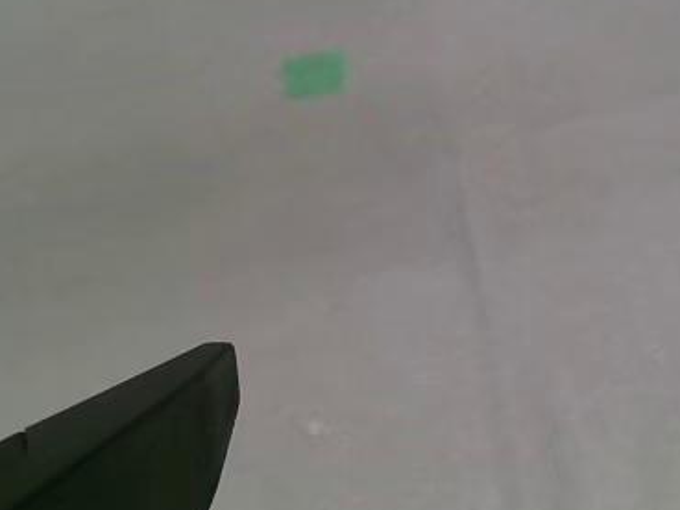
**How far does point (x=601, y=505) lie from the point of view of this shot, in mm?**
About 265 millimeters.

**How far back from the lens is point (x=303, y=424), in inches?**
About 11.3 inches.

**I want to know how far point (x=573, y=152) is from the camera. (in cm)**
About 29.9 centimeters.

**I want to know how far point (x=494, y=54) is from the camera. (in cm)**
About 31.5 centimeters.

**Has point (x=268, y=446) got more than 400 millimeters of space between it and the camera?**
Nope.

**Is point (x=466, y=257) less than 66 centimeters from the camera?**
Yep.

